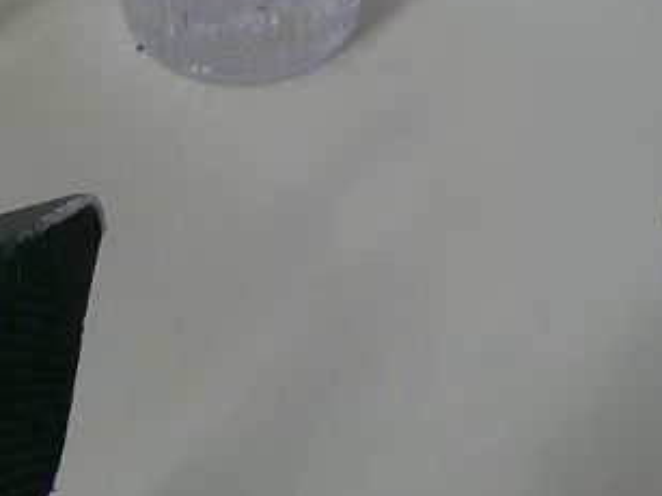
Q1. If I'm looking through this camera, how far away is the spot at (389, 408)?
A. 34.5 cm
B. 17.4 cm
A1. B

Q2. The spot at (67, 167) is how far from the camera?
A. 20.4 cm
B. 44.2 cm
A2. A

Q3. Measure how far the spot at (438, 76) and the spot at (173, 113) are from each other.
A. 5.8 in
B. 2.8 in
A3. B

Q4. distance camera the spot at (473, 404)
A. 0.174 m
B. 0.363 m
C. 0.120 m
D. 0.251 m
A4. A

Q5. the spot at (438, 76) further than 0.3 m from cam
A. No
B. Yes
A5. A

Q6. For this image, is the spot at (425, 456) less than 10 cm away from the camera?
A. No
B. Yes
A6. A

